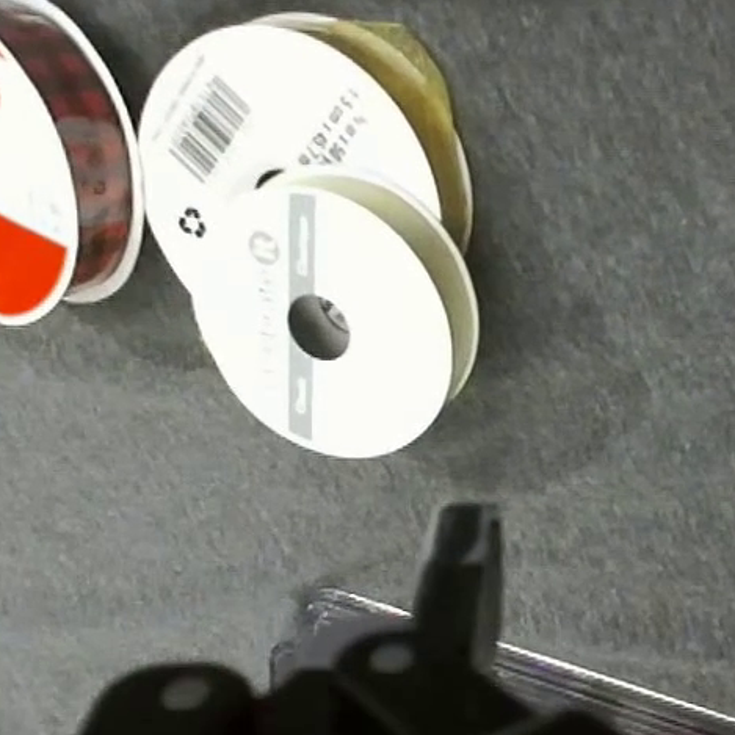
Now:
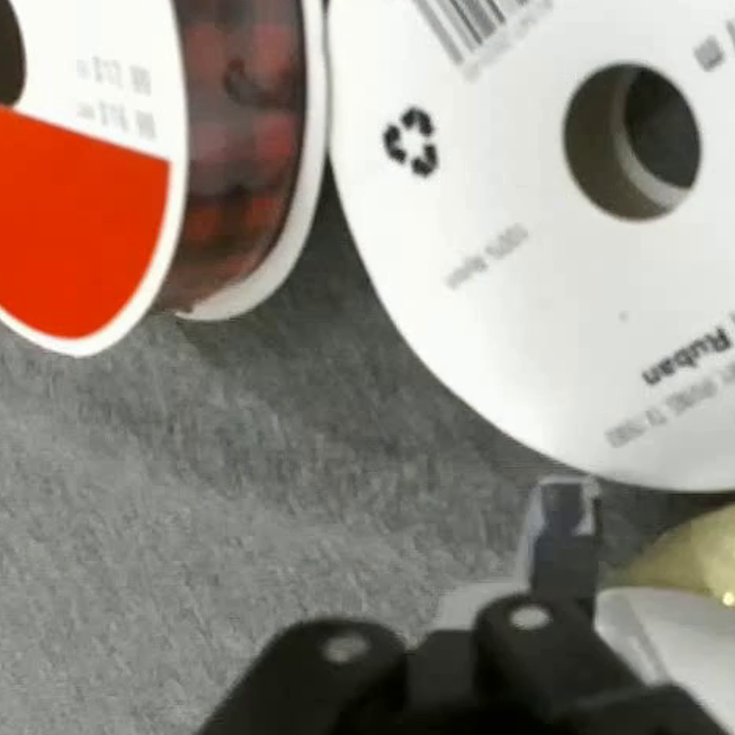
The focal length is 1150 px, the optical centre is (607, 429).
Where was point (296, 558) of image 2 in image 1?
[130, 416]
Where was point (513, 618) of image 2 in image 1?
on the gripper
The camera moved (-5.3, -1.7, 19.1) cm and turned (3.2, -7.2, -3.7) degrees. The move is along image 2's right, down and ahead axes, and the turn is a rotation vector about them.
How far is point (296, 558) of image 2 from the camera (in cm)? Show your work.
Same point in image 1: (130, 416)
Lens distortion: small
With the camera's turn undone = (130, 416) rotated by (-3.2, 7.2, 3.7) degrees = (291, 455)
Disparity in y = 455 - 558 = -103 px
Pixels from centre = 455 - 429 = 26 px
Depth = (focal length · move down - pixels from centre · move ahead) / disparity = (1150 · (-1.7) - 26 · 19.1) / (-103) = (-1955 - 496.6) / (-103) = -2451.6 / (-103) = 23.8 cm
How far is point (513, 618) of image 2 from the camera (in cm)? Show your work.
Same point in image 1: it moves with the camera, so can't triangulate
Estimated depth ≈ 12.2 cm
